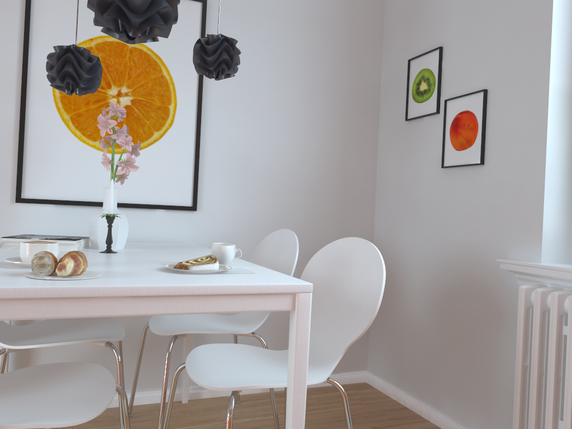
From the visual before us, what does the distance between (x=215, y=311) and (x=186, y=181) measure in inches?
53.0

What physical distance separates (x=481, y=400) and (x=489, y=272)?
0.54m

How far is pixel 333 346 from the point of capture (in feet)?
5.45

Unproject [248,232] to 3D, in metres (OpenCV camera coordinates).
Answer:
(-0.12, 0.12, 2.56)

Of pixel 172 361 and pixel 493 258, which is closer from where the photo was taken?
pixel 493 258

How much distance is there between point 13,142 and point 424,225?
1939mm

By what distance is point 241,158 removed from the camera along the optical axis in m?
2.54

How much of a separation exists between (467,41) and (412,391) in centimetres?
170

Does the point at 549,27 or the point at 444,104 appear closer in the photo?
the point at 549,27

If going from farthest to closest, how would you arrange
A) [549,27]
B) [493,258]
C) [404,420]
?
[404,420]
[493,258]
[549,27]

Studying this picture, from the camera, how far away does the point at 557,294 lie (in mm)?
1626

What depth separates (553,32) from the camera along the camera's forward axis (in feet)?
6.05

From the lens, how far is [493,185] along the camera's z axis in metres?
2.06

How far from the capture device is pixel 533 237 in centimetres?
187

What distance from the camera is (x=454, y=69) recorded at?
7.56ft

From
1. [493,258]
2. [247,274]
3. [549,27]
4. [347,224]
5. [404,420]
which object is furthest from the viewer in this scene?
[347,224]

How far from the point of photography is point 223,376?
1457mm

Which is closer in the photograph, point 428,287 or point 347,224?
point 428,287

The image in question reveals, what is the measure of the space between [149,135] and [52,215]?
1.88 feet

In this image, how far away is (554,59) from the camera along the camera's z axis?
1.85 m

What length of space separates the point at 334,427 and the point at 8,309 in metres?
1.64

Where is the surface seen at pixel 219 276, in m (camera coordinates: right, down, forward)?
(-0.13, 0.18, 1.30)

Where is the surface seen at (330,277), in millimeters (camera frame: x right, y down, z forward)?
(217, 252, 1809)
